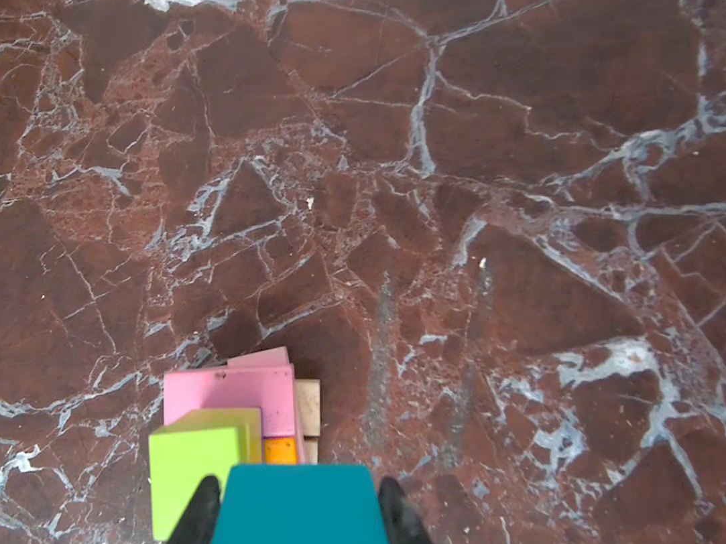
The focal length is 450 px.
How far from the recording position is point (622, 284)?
27.5 cm

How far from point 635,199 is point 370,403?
18.4 cm

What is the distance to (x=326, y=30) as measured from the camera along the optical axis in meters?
0.277

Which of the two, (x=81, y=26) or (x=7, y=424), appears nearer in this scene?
(x=7, y=424)

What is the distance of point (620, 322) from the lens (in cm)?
27.2

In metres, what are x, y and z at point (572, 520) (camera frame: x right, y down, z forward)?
(0.103, 0.116, 0.259)

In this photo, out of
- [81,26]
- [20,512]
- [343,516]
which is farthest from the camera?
[81,26]

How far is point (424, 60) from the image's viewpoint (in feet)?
0.918

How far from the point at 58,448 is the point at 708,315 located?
1.183 ft

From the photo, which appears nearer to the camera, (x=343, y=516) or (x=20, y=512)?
(x=343, y=516)

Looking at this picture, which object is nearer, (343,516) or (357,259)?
(343,516)

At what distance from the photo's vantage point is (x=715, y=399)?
0.272m

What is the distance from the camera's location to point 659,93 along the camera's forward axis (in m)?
0.289

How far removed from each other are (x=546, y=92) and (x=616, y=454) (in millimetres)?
189

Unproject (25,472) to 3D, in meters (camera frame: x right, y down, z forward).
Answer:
(-0.189, 0.105, 0.234)

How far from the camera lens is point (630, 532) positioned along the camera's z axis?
0.260 metres

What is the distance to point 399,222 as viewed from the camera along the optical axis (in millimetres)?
268

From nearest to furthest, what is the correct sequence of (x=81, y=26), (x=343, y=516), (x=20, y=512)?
1. (x=343, y=516)
2. (x=20, y=512)
3. (x=81, y=26)

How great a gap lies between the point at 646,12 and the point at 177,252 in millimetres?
313

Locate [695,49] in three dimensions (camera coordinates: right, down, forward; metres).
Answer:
(0.193, -0.125, 0.294)

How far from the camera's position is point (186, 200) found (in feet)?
0.847

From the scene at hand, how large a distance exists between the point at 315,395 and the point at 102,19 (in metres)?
0.260

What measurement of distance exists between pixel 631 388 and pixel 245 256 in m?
0.218
